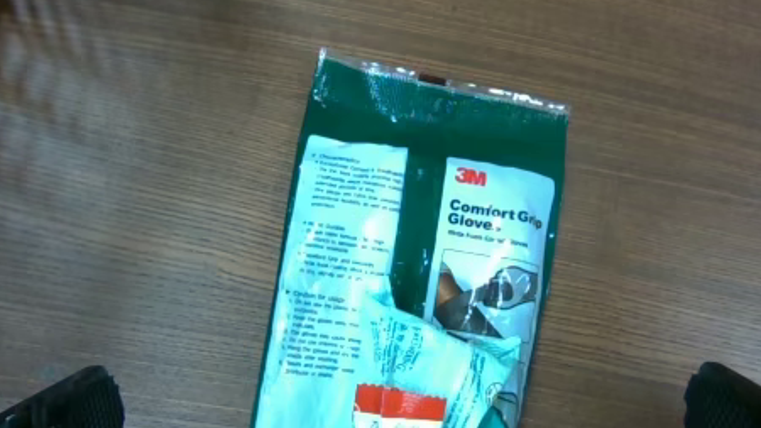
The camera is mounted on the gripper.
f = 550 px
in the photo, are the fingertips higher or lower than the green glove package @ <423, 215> lower
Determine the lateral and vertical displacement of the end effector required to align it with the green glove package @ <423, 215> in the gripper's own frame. right: 7 mm; down: 53 mm
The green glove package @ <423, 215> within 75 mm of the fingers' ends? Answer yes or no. no
